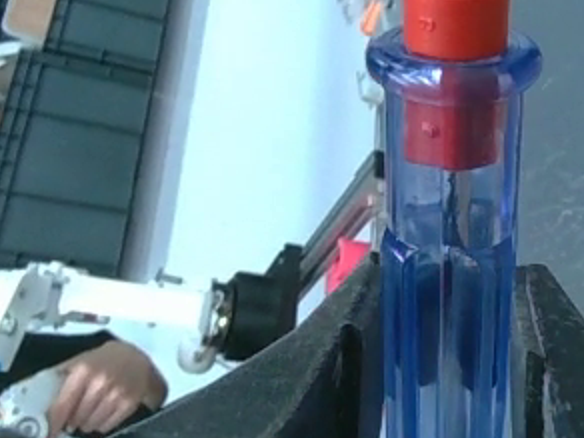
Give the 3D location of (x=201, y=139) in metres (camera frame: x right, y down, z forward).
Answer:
(-0.233, -0.221, 2.477)

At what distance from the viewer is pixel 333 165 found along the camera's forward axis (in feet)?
8.122

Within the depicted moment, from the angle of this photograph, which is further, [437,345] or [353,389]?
[437,345]

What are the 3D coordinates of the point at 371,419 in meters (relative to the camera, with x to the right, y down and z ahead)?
(0.011, 0.028, 0.124)

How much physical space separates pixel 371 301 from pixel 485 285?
0.017 m

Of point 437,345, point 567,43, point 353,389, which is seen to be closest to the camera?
point 353,389

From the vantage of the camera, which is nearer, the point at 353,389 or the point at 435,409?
the point at 353,389

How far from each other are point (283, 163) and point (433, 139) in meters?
2.357

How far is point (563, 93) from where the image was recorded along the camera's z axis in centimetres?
54.7

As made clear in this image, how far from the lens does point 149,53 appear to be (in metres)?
2.571

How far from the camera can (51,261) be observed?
229.4cm

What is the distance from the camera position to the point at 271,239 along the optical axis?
2.375 m

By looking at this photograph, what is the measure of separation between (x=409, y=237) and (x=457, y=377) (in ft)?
0.082

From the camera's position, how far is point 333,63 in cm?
260.8

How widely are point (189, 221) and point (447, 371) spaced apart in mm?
2256

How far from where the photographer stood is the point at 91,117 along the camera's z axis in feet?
8.097

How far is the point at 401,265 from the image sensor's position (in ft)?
0.428

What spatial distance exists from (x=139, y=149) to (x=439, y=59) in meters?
2.370

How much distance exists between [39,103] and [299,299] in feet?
5.252

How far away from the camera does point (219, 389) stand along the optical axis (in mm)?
95

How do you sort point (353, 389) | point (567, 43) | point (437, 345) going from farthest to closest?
point (567, 43) > point (437, 345) > point (353, 389)

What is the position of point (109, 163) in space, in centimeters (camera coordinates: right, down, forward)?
(-45.7, -14.9, 242.0)
